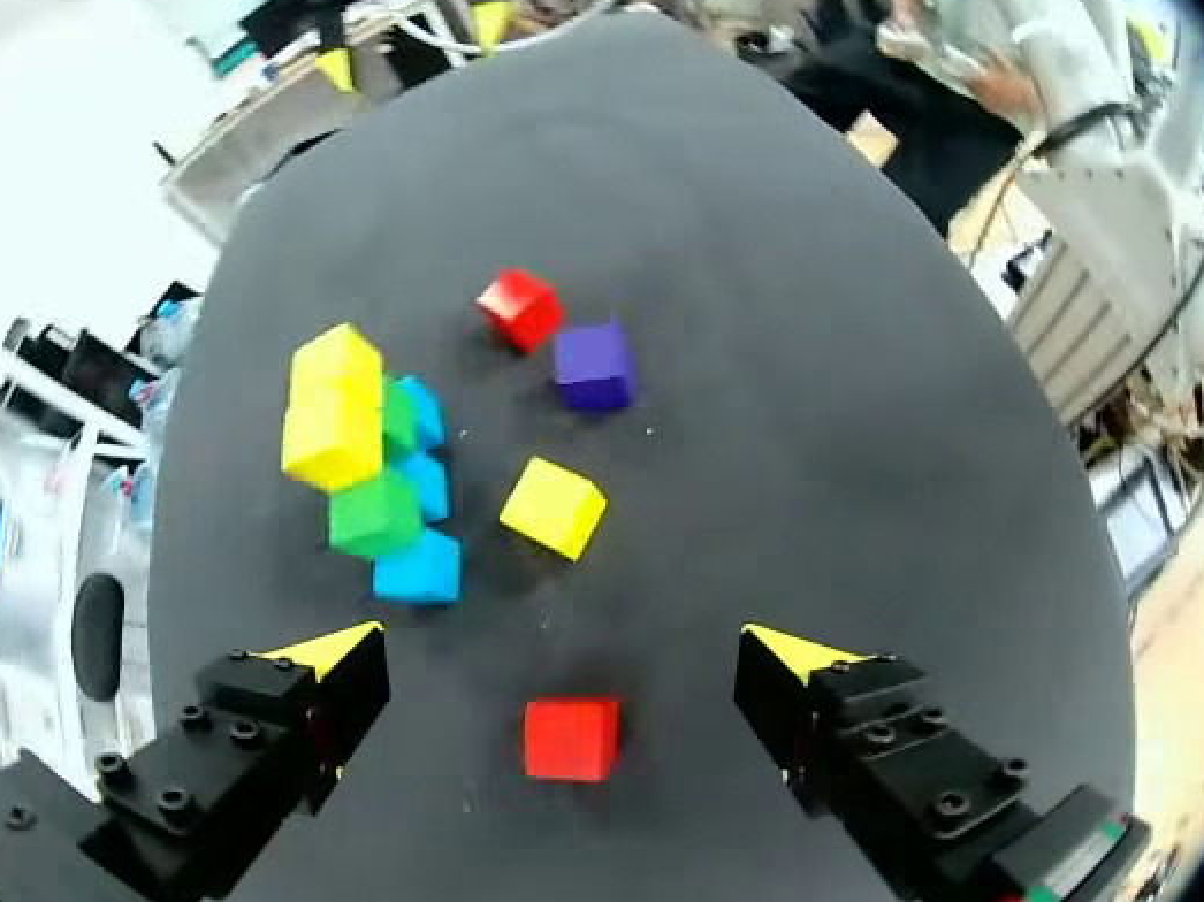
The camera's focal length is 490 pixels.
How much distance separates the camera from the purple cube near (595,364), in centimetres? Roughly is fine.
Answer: roughly 22 centimetres
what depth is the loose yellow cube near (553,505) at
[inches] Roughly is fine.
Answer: roughly 8 inches
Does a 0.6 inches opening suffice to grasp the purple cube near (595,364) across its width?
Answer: no
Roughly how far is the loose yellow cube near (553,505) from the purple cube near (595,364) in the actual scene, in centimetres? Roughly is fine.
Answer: roughly 7 centimetres
